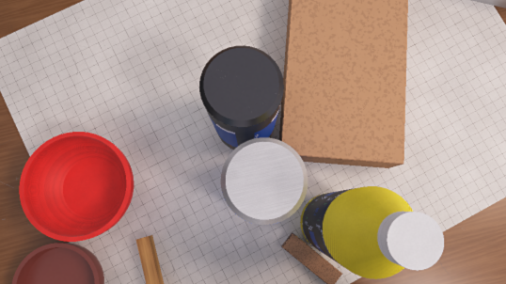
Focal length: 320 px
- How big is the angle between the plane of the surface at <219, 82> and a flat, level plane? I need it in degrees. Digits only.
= 0
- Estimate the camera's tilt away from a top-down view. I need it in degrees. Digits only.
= 12
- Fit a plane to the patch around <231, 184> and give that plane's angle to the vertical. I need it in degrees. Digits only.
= 90
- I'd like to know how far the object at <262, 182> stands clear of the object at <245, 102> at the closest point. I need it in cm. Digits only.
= 1.0
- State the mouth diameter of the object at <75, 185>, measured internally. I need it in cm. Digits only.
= 10.1
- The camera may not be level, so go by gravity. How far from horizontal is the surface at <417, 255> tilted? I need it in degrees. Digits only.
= 0
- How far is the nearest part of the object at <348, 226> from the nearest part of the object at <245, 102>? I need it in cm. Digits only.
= 8.0
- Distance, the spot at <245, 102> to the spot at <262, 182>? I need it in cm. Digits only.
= 6.3
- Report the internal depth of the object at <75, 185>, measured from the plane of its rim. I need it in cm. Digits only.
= 3.4
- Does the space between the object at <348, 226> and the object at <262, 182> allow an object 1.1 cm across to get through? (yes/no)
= yes
